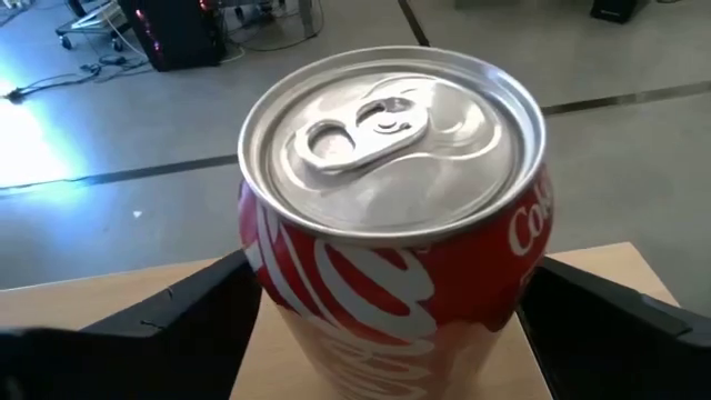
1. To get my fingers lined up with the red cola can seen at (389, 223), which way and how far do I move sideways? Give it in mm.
left 5 mm
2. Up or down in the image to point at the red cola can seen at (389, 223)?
up
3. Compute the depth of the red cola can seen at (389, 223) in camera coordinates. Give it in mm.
72 mm
